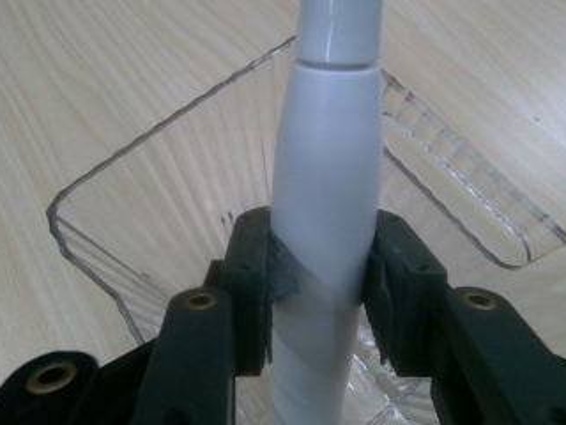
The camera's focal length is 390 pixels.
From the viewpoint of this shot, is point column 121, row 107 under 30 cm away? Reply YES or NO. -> YES
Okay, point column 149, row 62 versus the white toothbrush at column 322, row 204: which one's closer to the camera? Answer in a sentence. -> Of point column 149, row 62 and the white toothbrush at column 322, row 204, nearest the camera position is the white toothbrush at column 322, row 204.
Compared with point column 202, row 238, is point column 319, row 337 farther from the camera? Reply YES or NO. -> NO
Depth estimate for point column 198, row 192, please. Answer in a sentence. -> The camera is separated from point column 198, row 192 by 21.9 cm.
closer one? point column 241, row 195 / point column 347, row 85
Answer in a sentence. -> Depth-wise, of point column 241, row 195 and point column 347, row 85, the nearer is point column 347, row 85.
